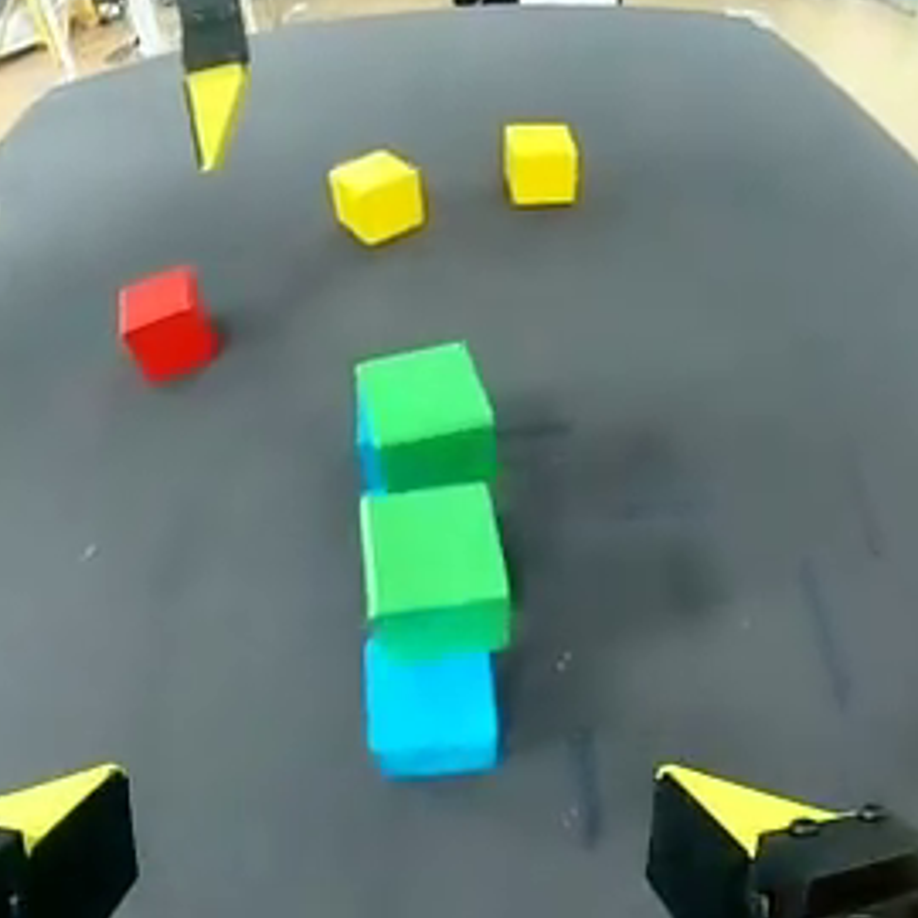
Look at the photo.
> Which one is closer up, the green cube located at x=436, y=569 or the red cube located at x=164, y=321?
the green cube
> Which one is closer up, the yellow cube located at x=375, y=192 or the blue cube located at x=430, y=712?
the blue cube
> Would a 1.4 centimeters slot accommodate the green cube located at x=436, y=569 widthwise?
nope
